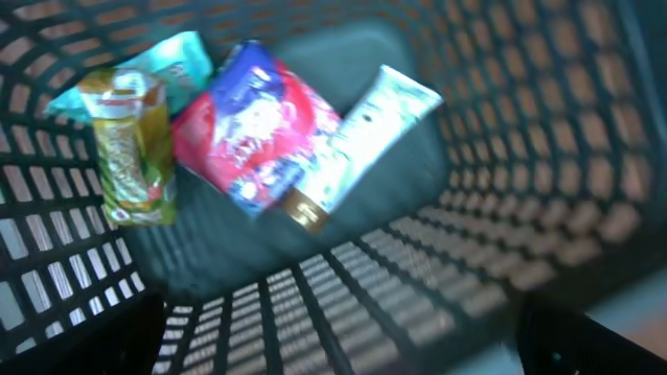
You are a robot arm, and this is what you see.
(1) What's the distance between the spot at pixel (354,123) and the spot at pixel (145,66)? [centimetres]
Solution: Close to 19.7 cm.
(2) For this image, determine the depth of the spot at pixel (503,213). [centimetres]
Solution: 29.9 cm or so.
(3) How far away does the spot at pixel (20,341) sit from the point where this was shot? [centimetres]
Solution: 19.1 cm, roughly.
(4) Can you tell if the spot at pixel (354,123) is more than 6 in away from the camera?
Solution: yes
